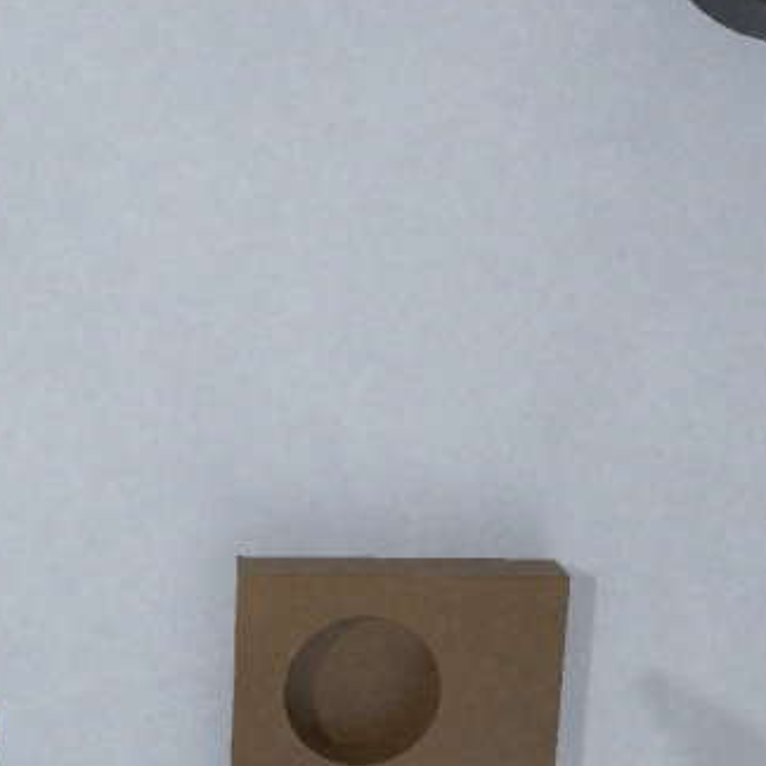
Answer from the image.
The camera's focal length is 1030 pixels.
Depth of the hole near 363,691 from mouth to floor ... 13 millimeters
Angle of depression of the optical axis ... 77 degrees
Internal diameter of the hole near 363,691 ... 47 millimeters
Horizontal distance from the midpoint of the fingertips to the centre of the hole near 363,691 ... 79 millimeters
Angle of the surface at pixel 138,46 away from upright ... 90 degrees
